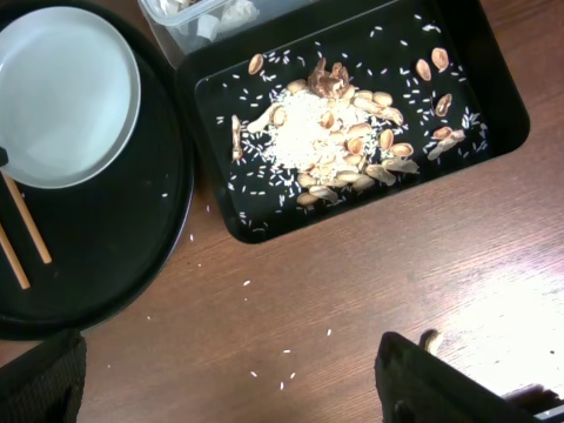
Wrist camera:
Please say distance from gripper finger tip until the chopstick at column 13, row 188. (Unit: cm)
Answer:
39.7 centimetres.
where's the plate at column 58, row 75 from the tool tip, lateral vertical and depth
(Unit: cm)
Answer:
Left 18.6 centimetres, then up 3.4 centimetres, then forward 35.9 centimetres.
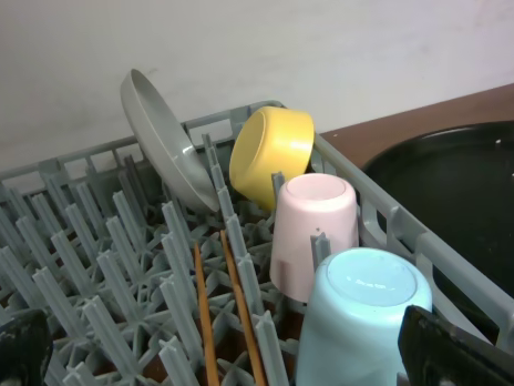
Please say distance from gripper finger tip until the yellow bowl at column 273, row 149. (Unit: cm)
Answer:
27.6 centimetres.
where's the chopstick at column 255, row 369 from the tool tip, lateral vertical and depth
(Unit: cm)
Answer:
Right 1.9 centimetres, then down 13.7 centimetres, then forward 9.6 centimetres.
